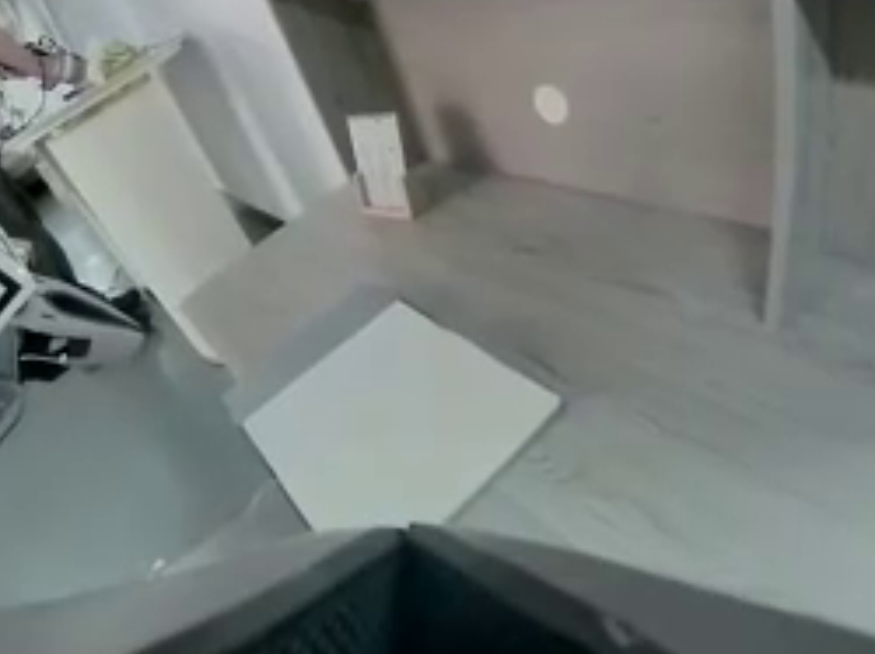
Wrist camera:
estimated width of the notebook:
215 millimetres
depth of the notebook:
462 millimetres
